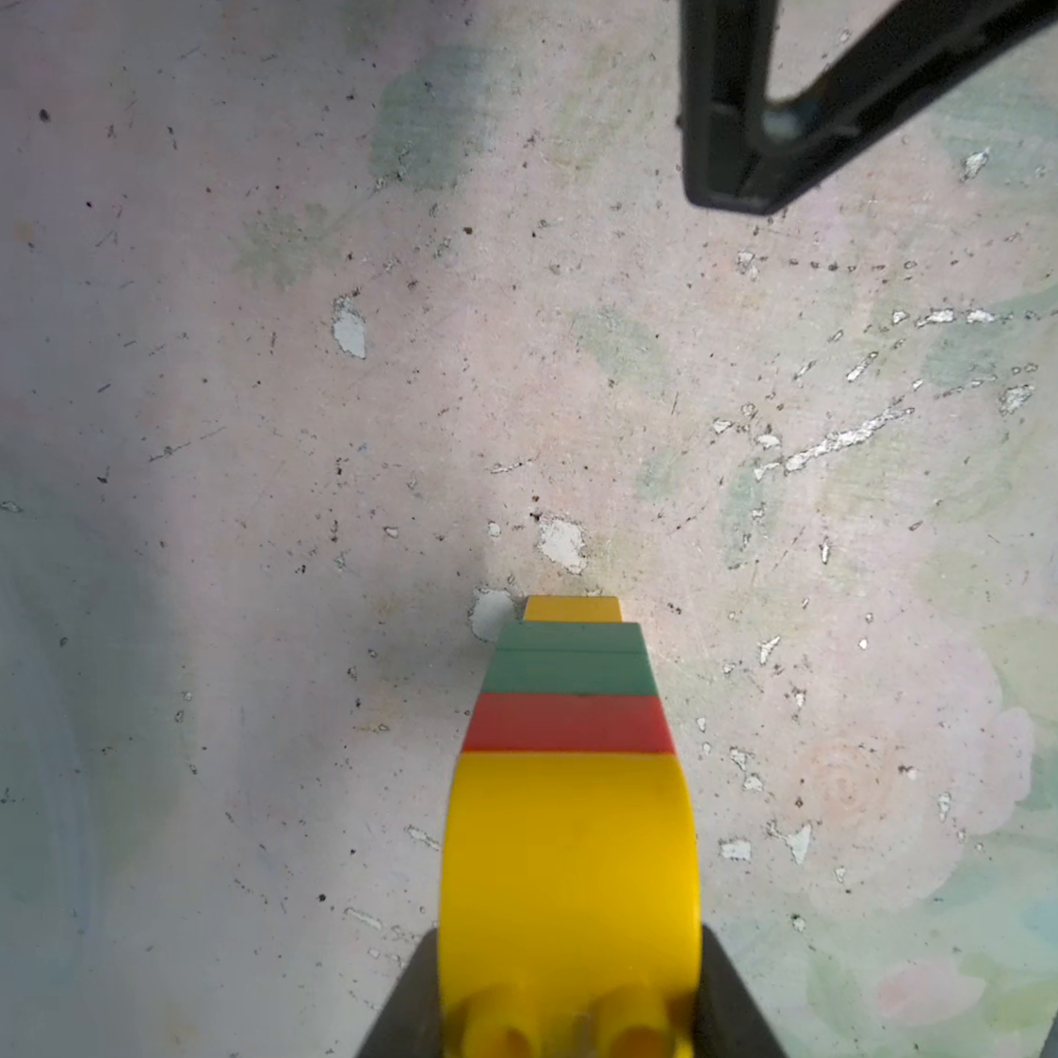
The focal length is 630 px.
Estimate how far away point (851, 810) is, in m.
0.235
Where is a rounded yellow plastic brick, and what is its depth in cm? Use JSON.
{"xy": [569, 881], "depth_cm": 7.6}
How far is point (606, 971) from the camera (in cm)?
7.4
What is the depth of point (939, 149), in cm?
17.6
